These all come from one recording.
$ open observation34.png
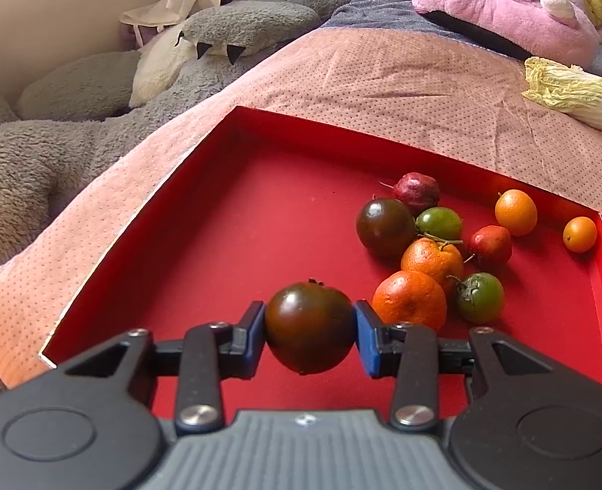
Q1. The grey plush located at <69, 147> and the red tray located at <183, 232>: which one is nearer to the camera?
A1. red tray

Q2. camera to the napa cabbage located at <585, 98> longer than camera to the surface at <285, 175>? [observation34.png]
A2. Yes

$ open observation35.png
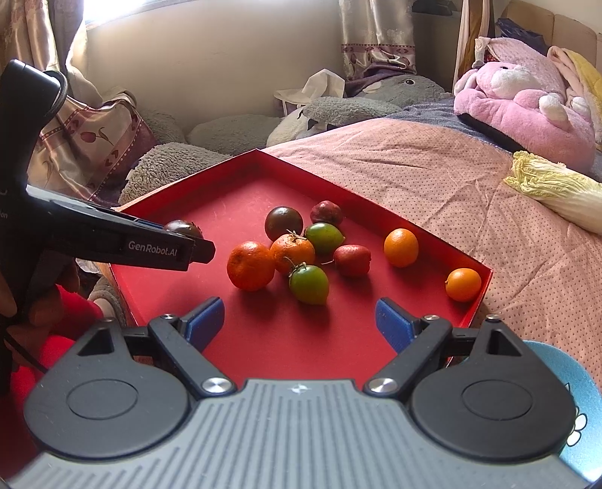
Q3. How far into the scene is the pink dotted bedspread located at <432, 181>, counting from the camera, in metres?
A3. 0.363

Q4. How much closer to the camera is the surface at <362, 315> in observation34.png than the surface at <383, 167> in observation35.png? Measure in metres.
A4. 0.262

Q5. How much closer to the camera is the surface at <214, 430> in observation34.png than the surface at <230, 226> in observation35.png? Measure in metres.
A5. 0.242

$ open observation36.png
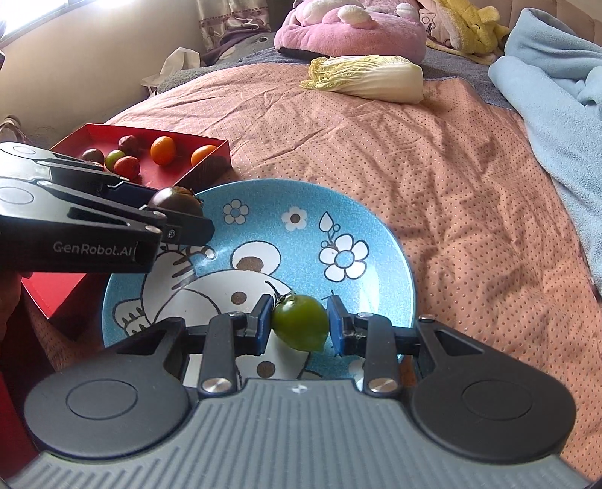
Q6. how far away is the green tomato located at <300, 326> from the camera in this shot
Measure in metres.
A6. 0.127

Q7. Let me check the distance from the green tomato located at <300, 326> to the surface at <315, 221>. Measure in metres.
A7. 0.116

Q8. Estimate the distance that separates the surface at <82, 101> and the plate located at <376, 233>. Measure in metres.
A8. 1.433

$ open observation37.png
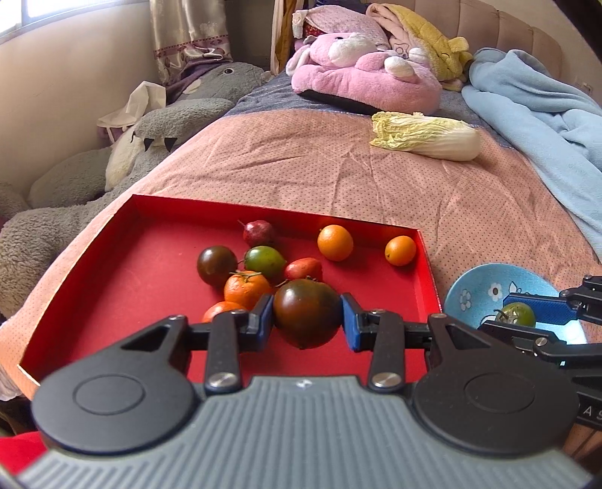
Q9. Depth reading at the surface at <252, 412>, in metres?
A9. 0.051

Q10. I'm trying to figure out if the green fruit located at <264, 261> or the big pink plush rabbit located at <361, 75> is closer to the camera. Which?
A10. green fruit

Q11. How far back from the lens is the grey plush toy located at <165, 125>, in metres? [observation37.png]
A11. 0.727

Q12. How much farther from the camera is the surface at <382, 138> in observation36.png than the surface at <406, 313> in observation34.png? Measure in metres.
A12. 0.123

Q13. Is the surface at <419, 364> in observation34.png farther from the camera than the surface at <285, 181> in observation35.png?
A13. No

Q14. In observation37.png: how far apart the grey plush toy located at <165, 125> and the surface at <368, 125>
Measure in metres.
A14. 0.594

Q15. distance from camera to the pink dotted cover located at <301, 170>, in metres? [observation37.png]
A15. 0.400

